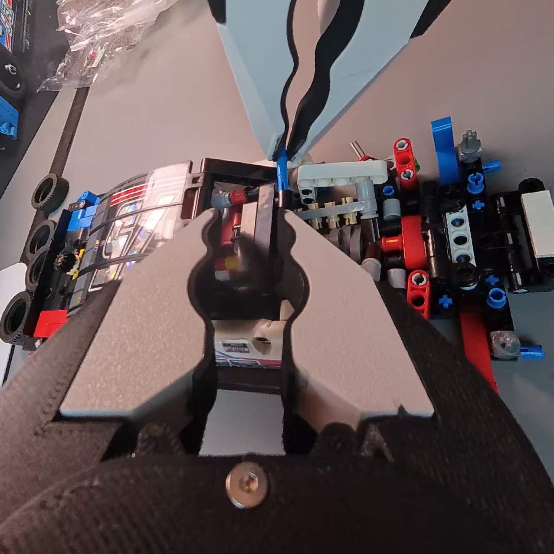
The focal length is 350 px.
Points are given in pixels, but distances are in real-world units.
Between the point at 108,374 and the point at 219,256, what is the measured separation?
0.286 ft

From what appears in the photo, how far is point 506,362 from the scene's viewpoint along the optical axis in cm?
14.4

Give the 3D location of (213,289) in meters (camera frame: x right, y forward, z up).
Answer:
(-0.027, 0.144, -0.005)

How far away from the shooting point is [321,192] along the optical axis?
0.17m

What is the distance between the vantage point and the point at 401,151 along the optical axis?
0.518 ft

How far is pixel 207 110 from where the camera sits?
0.914 ft

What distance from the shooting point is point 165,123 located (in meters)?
0.30

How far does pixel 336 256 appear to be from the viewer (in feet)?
0.35

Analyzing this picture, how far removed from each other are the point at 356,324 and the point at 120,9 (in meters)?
0.45

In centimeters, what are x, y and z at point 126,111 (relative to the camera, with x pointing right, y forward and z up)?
(-15.9, 34.3, 17.6)

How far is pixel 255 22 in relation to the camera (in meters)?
0.10

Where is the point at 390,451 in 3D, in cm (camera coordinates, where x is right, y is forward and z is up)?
(1.8, 6.3, -2.9)

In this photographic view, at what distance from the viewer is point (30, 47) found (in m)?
0.41

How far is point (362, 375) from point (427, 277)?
0.08 m

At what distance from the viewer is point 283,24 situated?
96 mm

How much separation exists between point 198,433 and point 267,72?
174 millimetres

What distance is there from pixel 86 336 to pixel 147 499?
1.56 inches
